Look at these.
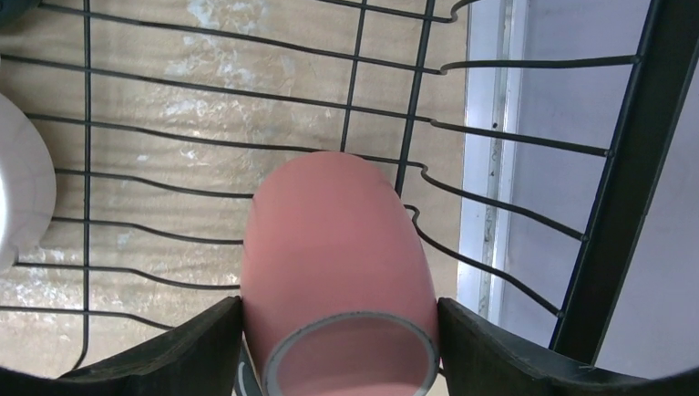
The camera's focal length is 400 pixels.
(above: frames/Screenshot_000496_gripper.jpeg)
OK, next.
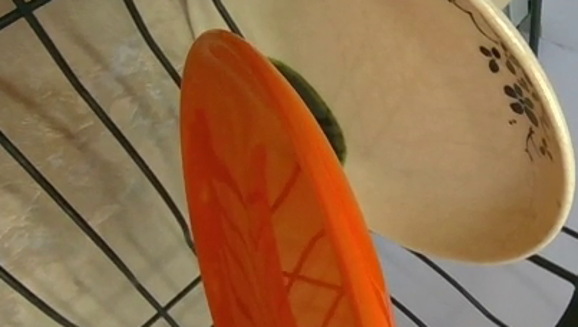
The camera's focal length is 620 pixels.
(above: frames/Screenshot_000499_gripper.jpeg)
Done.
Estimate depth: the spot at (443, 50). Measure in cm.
18.5
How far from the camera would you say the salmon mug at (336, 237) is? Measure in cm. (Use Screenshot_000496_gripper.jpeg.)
13.8
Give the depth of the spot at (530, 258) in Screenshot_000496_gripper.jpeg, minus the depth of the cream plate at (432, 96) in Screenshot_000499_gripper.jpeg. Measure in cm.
9.8
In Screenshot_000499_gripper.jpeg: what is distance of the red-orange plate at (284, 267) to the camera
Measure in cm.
15.8
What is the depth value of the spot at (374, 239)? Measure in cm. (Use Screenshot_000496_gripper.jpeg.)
13.9
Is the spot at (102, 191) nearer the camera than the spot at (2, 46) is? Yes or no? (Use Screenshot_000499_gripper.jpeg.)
no
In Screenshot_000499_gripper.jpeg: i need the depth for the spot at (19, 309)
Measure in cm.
25.2
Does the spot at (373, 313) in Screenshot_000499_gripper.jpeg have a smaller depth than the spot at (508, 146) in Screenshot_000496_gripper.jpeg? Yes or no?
yes
